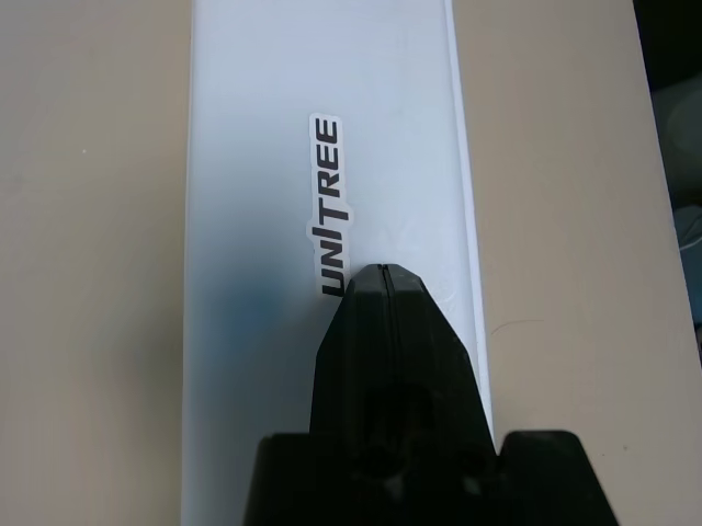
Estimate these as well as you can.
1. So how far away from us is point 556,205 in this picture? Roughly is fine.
Close to 0.15m.
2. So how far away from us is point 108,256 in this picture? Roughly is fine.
Close to 0.11m.
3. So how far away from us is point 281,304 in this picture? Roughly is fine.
Close to 0.12m.
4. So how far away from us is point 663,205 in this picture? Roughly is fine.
Close to 0.16m.
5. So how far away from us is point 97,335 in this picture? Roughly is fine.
Close to 0.11m.
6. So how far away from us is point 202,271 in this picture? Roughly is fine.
Close to 0.12m.
